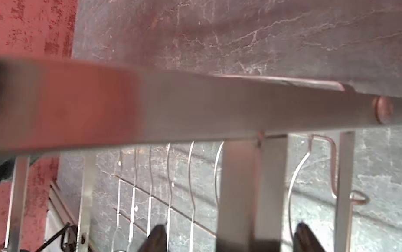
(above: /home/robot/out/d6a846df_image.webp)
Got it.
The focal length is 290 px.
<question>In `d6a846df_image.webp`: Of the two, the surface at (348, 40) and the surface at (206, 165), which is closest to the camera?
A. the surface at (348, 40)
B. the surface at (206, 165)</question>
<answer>A</answer>
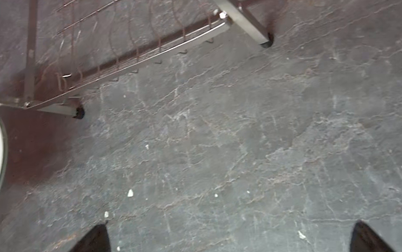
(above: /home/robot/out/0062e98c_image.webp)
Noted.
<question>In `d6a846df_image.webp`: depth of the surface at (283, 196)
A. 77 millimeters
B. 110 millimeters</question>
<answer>A</answer>
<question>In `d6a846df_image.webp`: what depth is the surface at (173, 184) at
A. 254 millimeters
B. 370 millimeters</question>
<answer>B</answer>
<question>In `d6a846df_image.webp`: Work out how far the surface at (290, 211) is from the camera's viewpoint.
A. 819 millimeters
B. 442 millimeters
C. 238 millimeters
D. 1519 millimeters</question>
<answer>C</answer>
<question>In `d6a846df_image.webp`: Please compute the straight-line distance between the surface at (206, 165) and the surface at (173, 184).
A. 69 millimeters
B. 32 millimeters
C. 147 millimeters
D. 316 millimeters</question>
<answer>A</answer>
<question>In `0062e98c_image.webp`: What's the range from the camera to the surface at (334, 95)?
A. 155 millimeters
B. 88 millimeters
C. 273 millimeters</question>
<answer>C</answer>
